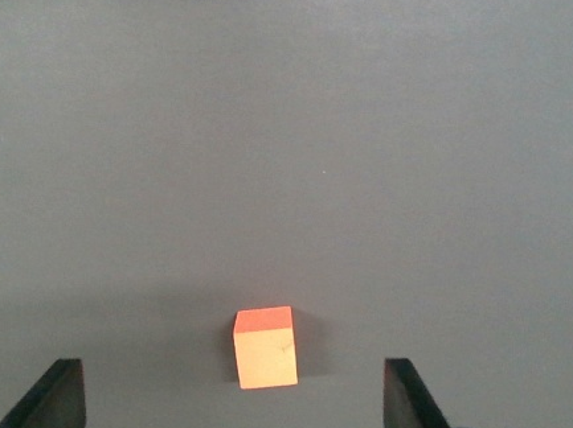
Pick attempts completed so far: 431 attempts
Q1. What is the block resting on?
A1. A grey surface

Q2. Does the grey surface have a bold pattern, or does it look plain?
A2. The grey surface looks plain, with no bold pattern.

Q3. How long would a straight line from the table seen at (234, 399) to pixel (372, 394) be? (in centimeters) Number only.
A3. 16.1

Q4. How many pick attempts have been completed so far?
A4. So far, 431 pick attempts have been completed.

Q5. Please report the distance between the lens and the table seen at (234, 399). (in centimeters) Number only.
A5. 60.7

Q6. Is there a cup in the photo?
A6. No, there is no cup in the photo.

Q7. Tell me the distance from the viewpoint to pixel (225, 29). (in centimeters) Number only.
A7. 52.3

